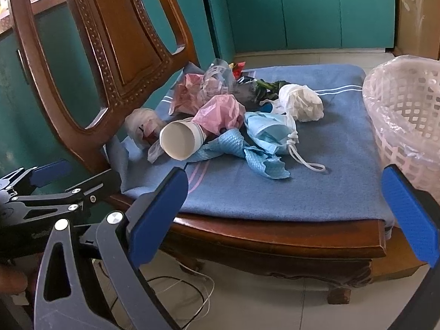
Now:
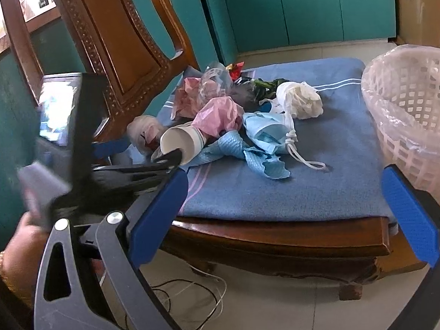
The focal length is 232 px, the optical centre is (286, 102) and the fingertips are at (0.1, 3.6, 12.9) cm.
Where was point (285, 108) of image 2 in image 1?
[287, 109]
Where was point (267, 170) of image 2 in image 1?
[267, 170]
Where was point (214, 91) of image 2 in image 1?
[215, 88]
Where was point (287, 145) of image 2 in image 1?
[288, 146]
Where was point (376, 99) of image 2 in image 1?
[378, 106]
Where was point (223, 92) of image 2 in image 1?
[225, 90]
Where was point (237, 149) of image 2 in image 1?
[237, 148]
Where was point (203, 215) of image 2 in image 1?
[201, 212]
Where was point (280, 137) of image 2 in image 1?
[281, 138]
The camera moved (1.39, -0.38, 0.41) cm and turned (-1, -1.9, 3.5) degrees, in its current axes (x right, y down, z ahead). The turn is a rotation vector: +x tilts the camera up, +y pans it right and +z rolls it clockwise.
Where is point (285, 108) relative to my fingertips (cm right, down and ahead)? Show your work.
Same point in image 1: (287, 109)
Lens distortion: small
Corrected for the turn = (287, 109) rotated by (1, 1.9, -3.5) degrees = (295, 105)
Parallax in x = 295 - 285 = 10 px
Pixels from centre = 295 - 286 = 9 px
Depth = (focal length * move right - pixels from centre * move ahead) / parallax = (232 * 1.39 - 9 * 0.41) / 10 = (322.48 - 3.69) / 10 = 318.79 / 10 = 31.9 cm
Right of the camera = (x - centre x) * depth / focal length = (285 - 286) * 31.9 / 232 = -0.1 cm
Down from the camera = (y - centre y) * depth / focal length = (108 - 102) * 31.9 / 232 = 0.8 cm
Offset = (right, down, depth) - fingertips = (-0.1, 0.8, 31.9) - (0.1, 3.6, 12.9) = (-0.2, -2.8, 19.0) cm
Between the fingers? no
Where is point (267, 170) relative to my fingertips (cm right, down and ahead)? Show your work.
Same point in image 1: (267, 170)
Lens distortion: small
Corrected for the turn = (267, 170) rotated by (1, 1.9, -3.5) degrees = (279, 166)
Parallax in x = 279 - 267 = 12 px
Pixels from centre = 279 - 286 = -7 px
Depth = (focal length * move right - pixels from centre * move ahead) / parallax = (232 * 1.39 - (-7) * 0.41) / 12 = (322.48 - (-2.87)) / 12 = 325.35 / 12 = 27.1 cm
Right of the camera: about -2.3 cm
Down from the camera: about 8.3 cm
Offset = (right, down, depth) - fingertips = (-2.3, 8.3, 27.1) - (0.1, 3.6, 12.9) = (-2.4, 4.7, 14.2) cm
Between the fingers? no
